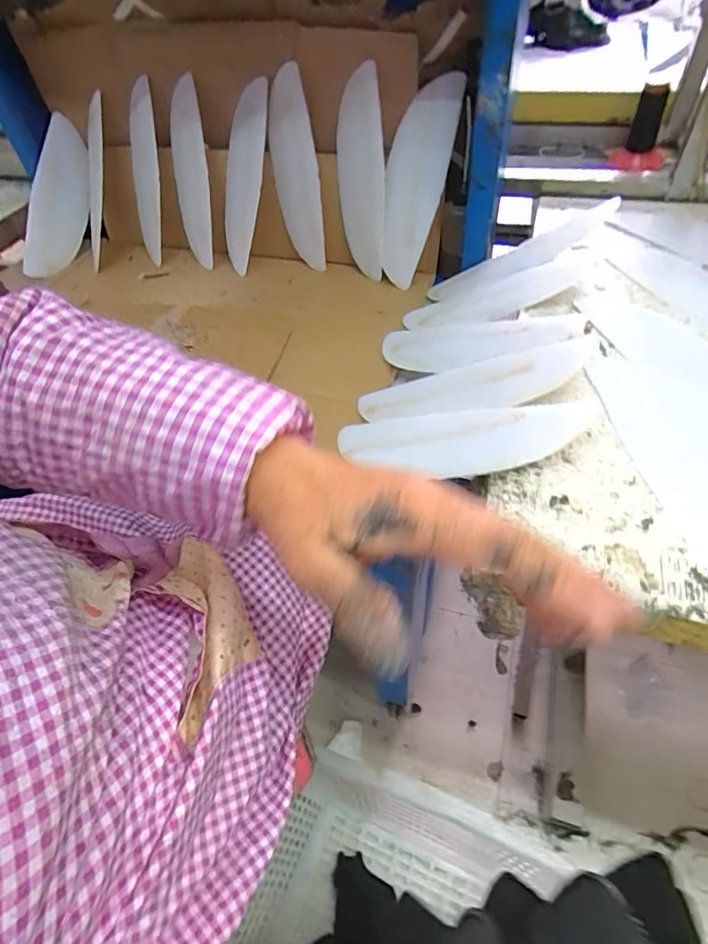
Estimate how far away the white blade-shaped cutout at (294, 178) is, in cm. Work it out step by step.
Edges: (282, 65), (317, 271)
Actual size ~ 27.4 cm
Size in the image = sqrt((317 - 282)**2 + (271 - 65)**2) = 209 px
Focal length ~ 490 px
Distance from the camera = focal length * actual size / size in the image = 490 * 27.4 / 209 = 64.2 cm
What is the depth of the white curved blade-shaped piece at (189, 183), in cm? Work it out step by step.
Edges: (183, 75), (206, 269)
Actual size ~ 27.3 cm
Size in the image = sqrt((206 - 183)**2 + (269 - 75)**2) = 195 px
Distance from the camera = focal length * actual size / size in the image = 490 * 27.3 / 195 = 68.6 cm
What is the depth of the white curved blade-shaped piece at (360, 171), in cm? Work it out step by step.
Edges: (364, 61), (364, 275)
Actual size ~ 29.3 cm
Size in the image = 275 - 61 = 214 px
Distance from the camera = focal length * actual size / size in the image = 490 * 29.3 / 214 = 67.1 cm
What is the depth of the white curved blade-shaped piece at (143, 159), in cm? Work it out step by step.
Edges: (139, 76), (156, 267)
Actual size ~ 27.2 cm
Size in the image = sqrt((156 - 139)**2 + (267 - 76)**2) = 192 px
Distance from the camera = focal length * actual size / size in the image = 490 * 27.2 / 192 = 69.4 cm
